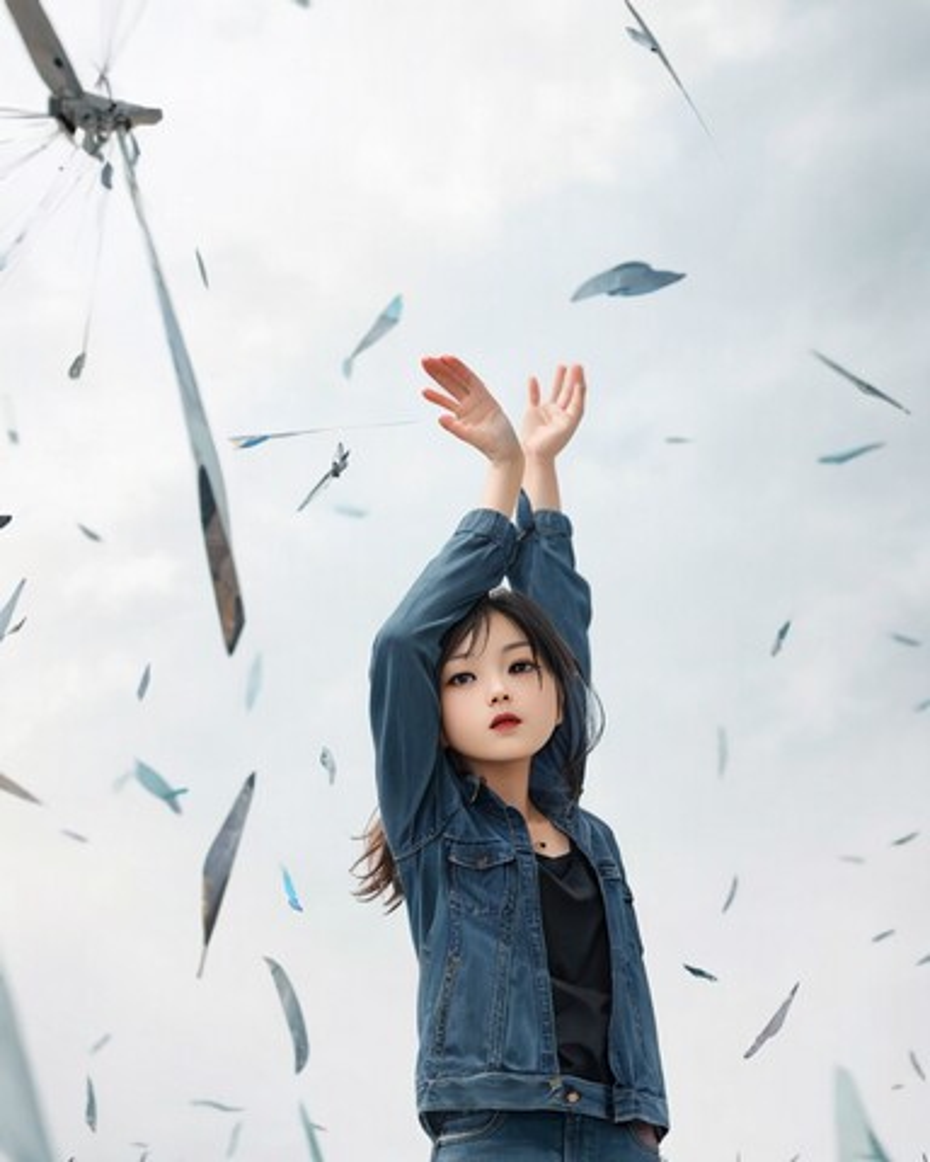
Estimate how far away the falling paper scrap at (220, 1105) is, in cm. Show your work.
Edges: (190, 1100), (243, 1111)
Actual size: about 12.7 cm
Size in pixels = sqrt((243 - 190)^2 + (1111 - 1100)^2) = 54 px
Focal length: about 1770 px
Distance = focal length * actual size / size in pixels = 1770 * 12.7 / 54 = 416.3 cm
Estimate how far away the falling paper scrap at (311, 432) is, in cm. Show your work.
Edges: (229, 443), (417, 422)
Actual size: about 39.1 cm
Size in pixels = sqrt((417 - 229)^2 + (443 - 422)^2) = 189 px
Distance = focal length * actual size / size in pixels = 1770 * 39.1 / 189 = 366.2 cm
